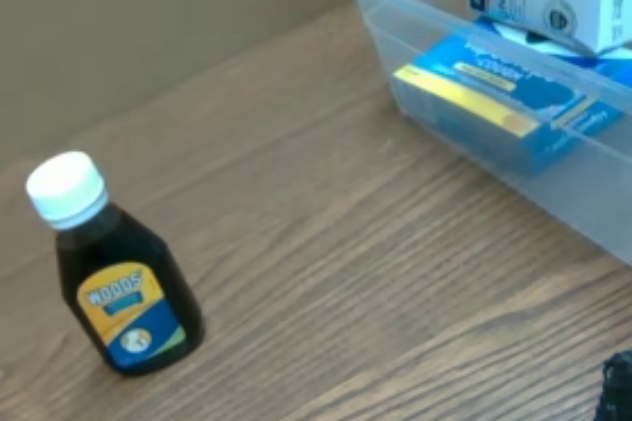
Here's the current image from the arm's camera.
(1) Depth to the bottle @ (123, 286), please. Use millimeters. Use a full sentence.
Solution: The estimated depth of the bottle @ (123, 286) from the camera is 323 mm.
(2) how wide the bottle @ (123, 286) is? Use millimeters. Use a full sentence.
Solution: The true width of the bottle @ (123, 286) is 48 mm.
